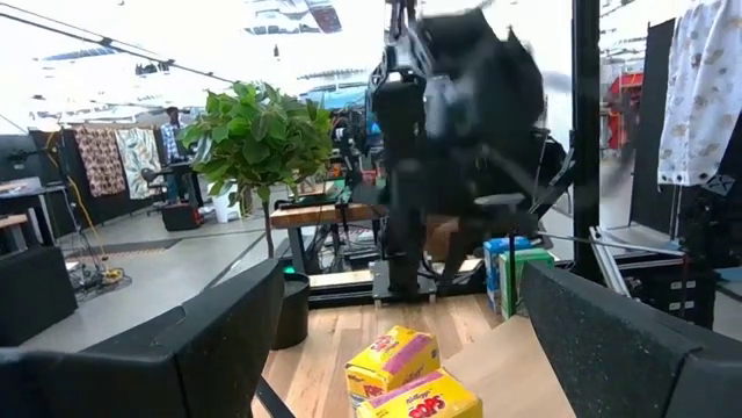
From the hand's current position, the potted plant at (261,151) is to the left.
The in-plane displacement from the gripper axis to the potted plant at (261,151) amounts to 0.17 m to the left and 0.04 m down.
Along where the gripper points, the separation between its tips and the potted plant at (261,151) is 0.42 m.
